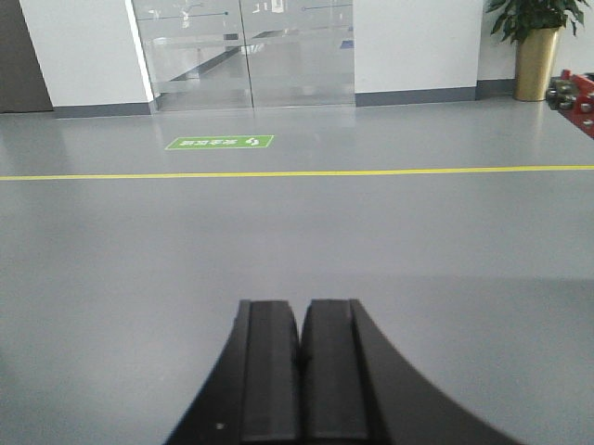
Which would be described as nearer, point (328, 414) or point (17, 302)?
point (328, 414)

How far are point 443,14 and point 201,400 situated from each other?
12.133 feet

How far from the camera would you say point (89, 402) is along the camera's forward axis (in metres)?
1.26

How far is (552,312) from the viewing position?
55.35 inches

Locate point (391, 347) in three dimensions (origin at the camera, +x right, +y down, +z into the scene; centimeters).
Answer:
(2.5, 3.7, 12.0)

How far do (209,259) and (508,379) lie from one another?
1128 mm

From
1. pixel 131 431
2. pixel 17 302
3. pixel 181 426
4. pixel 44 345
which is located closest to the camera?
pixel 181 426

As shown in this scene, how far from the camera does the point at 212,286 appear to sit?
5.497 feet

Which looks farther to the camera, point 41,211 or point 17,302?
point 41,211

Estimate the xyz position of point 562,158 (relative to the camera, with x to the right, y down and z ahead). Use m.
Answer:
(1.385, -0.250, 2.414)

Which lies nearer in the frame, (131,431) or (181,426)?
(181,426)

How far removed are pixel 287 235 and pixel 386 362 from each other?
184.4cm

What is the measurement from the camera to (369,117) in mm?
3399

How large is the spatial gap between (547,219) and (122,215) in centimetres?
191.1

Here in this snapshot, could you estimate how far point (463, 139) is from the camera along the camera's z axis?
279.7cm

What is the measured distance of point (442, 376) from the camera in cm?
122.8

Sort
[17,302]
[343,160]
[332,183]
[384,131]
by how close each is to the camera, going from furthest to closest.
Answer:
[384,131] > [343,160] > [332,183] > [17,302]

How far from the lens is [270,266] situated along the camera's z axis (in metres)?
1.76

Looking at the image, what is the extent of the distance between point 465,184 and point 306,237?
0.87 meters

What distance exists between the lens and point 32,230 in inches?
87.17

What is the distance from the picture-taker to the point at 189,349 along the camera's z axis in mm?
1402

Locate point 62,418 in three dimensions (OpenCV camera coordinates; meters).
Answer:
(-0.615, 0.558, 1.218)

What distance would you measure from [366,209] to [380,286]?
0.58m
